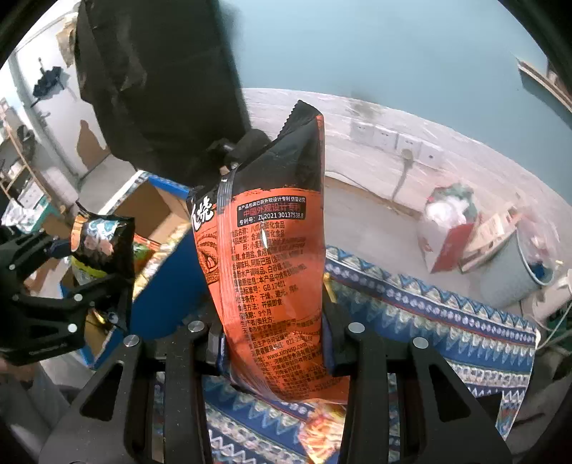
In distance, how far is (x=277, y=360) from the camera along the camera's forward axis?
7.7 cm

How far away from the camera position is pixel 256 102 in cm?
84.9

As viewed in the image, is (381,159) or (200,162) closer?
(381,159)

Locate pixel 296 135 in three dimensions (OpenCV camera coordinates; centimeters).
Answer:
(0.8, -3.9, 8.5)

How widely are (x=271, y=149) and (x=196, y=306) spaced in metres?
0.305

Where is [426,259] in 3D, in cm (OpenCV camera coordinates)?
(51.3, 9.8, 62.8)

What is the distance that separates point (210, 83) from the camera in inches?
27.50

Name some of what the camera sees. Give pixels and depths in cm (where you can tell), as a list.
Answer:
- patterned blue cloth [429,314]: 24.8 cm
- grey bin [510,272]
- red-and-white bag [447,227]: 47.1 cm
- tall orange-and-black snack bag [267,257]: 7.7 cm

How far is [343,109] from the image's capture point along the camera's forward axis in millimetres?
655

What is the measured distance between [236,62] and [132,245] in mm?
921

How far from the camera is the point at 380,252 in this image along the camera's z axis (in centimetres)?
73.9

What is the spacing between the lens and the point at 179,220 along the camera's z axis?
0.456 meters

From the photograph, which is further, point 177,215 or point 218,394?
point 177,215

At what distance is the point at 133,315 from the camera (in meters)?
0.220

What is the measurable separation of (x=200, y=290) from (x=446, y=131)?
2.497 ft

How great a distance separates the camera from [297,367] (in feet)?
0.254

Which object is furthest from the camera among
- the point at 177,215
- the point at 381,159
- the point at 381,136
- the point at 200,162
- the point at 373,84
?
the point at 200,162

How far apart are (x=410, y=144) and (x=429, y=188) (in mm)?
184
